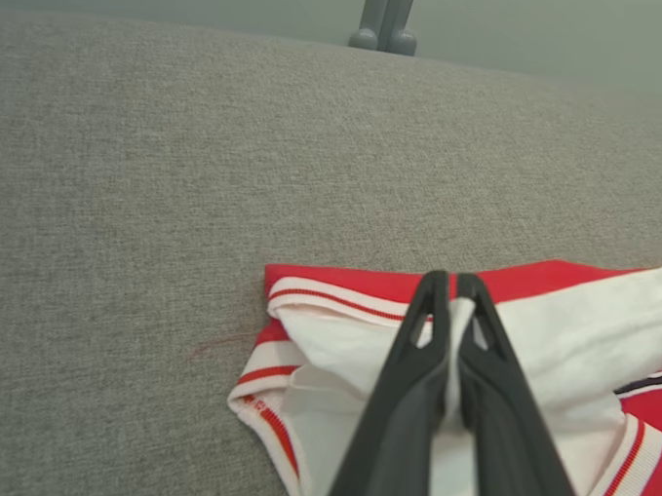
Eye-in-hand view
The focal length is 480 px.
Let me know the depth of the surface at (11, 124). 0.220m
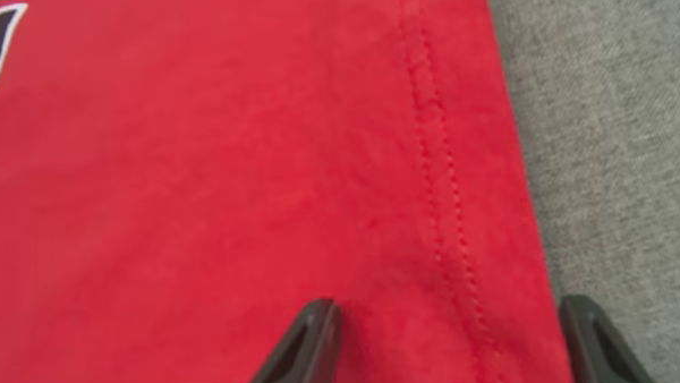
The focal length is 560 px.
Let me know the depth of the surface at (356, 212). 0.111m
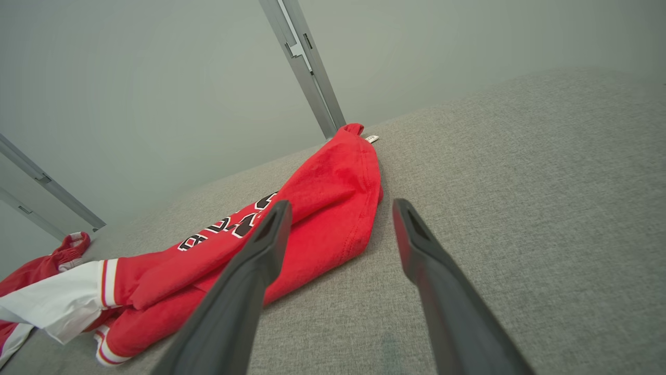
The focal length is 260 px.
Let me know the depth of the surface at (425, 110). 0.384m
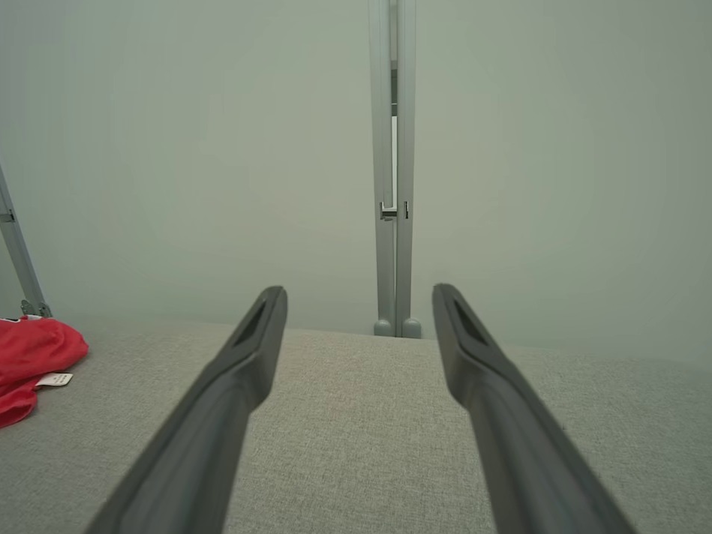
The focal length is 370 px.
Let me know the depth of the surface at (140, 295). 0.868m
